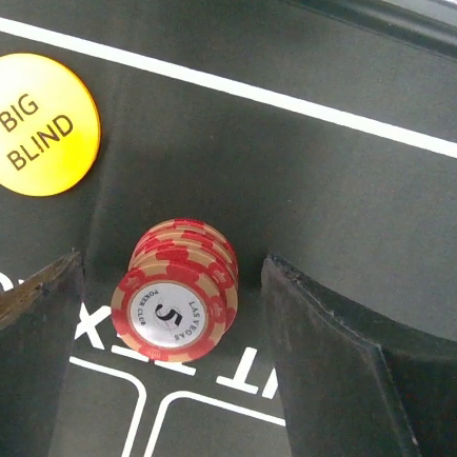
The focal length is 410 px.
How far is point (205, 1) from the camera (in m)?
0.125
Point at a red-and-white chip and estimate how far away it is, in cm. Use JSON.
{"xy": [169, 309], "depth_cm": 13.9}
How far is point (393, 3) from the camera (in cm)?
11.8
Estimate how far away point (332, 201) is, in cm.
14.1
